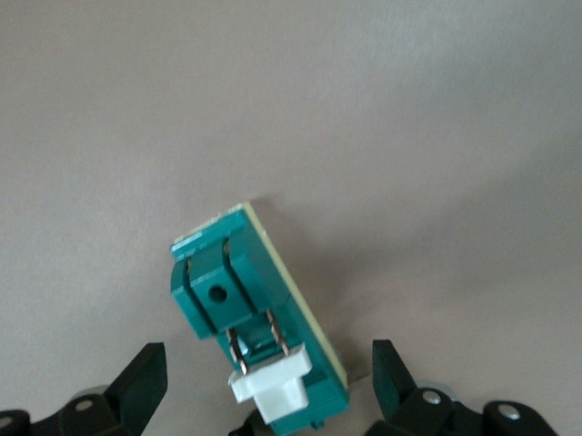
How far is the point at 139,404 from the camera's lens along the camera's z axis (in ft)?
0.403

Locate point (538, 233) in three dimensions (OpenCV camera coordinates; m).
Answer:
(0.130, 0.008, 0.185)

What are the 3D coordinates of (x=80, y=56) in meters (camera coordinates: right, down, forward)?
(-0.116, -0.089, 0.191)

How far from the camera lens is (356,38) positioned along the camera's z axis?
17.7 cm

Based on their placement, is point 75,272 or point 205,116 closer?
point 205,116

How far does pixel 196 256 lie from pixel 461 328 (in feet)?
0.494

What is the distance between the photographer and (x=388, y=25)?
174mm

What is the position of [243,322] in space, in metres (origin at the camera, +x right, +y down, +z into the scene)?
(-0.024, 0.050, 0.171)

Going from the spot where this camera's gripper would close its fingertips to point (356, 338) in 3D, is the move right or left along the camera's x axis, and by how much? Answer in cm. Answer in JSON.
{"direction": "right", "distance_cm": 4.8}

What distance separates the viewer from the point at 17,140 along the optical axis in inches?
7.95

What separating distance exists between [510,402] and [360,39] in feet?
0.542

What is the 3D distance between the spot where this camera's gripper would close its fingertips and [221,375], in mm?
71

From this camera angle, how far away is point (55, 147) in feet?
0.658

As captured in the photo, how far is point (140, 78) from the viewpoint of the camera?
19.0cm

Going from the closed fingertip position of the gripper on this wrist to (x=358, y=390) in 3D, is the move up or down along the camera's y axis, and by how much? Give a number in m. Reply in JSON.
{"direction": "down", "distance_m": 0.042}

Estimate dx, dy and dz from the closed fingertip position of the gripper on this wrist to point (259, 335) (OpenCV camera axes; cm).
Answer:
(-0.6, -0.3, 0.8)

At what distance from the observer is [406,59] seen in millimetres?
176

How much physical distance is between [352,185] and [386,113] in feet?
0.134

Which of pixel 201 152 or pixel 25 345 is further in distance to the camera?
pixel 25 345

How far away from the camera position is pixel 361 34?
17.6 cm

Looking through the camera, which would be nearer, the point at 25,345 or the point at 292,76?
the point at 292,76

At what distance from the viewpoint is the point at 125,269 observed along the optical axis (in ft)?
0.687

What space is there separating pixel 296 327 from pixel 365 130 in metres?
0.106

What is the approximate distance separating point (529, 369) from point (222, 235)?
187 millimetres

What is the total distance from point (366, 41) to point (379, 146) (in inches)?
2.09
